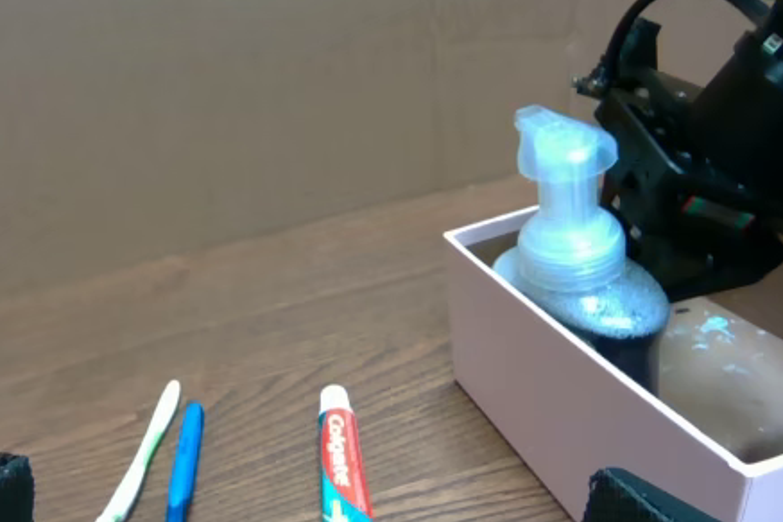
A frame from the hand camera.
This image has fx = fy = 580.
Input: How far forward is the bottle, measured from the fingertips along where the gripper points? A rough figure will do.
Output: 16 cm.
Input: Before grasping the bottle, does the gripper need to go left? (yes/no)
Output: No.
